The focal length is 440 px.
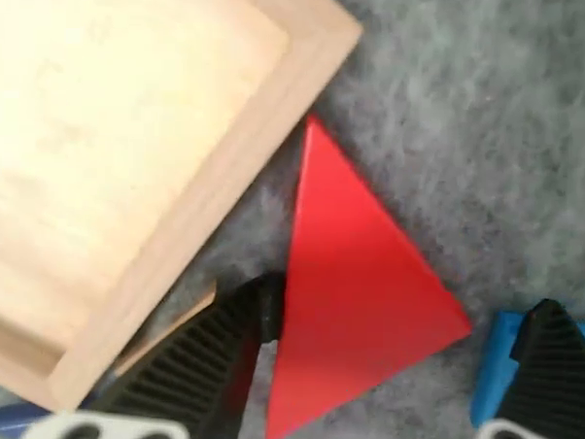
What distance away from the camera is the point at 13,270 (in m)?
0.112

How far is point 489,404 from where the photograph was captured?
12.0cm

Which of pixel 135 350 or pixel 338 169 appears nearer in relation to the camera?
pixel 338 169

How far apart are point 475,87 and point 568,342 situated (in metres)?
0.058

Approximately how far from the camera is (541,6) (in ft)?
0.293

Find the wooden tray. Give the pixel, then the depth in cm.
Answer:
[236, 171], 9.4 cm

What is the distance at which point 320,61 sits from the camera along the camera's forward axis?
8.7 cm

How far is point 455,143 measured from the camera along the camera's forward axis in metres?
0.100

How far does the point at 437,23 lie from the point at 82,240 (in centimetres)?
9.5

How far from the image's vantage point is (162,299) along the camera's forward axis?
117mm

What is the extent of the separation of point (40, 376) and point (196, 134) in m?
0.076

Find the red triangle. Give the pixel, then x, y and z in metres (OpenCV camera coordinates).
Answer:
(362, 263), at (0.017, 0.011, 0.103)

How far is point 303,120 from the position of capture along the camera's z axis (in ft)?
0.320

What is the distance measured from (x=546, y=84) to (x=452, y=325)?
0.201ft

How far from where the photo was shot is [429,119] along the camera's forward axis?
98mm

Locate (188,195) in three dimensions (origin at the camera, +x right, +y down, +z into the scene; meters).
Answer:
(-0.022, -0.005, 0.095)

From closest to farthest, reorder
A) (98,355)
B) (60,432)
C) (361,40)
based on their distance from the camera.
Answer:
1. (60,432)
2. (361,40)
3. (98,355)

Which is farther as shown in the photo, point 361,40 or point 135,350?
point 135,350

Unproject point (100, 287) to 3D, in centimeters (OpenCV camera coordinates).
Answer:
(-4.9, 1.7, 11.4)
